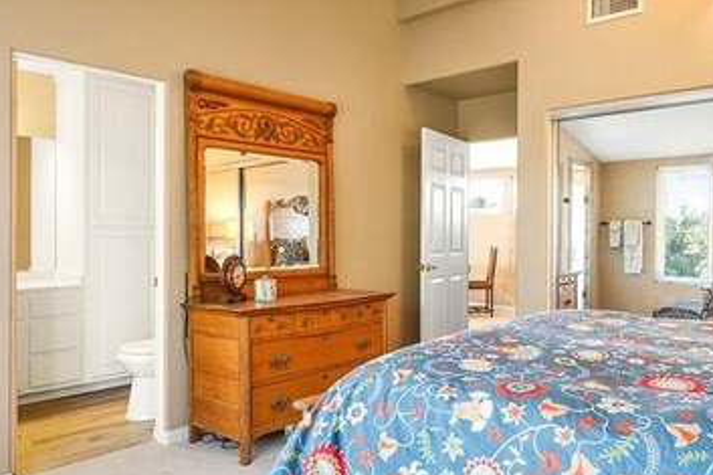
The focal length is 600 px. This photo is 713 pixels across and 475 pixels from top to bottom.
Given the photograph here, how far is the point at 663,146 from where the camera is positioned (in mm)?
3611

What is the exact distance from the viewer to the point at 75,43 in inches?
125

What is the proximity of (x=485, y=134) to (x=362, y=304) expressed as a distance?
2.38 meters

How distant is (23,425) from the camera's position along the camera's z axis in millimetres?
3888

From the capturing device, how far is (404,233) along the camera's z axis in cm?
498

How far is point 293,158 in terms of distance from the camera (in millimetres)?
4100

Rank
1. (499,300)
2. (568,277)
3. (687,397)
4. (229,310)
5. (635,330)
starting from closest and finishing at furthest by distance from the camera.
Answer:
(687,397) → (635,330) → (229,310) → (568,277) → (499,300)

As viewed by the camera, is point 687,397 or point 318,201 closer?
point 687,397

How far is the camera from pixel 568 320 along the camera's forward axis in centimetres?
231

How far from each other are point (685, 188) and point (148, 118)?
397cm

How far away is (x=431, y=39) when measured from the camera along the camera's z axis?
4.68 meters

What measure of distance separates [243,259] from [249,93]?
1052 millimetres

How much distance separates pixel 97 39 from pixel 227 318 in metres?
1.66

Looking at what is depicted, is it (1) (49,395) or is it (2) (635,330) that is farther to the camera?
(1) (49,395)

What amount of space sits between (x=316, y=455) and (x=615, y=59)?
320cm

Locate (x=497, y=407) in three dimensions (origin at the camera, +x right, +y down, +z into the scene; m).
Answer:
(0.31, 0.37, 1.31)

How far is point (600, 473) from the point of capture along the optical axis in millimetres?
1110

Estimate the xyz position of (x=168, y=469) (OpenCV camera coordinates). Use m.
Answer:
(-0.97, 1.21, 3.14)

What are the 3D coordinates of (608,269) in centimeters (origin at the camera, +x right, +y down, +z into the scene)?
(166, 21, 389)

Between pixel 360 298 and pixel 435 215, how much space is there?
4.33 feet

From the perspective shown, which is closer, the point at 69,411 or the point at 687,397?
the point at 687,397

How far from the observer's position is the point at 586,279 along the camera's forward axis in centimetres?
398

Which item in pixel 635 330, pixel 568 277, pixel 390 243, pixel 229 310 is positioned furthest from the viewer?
pixel 390 243
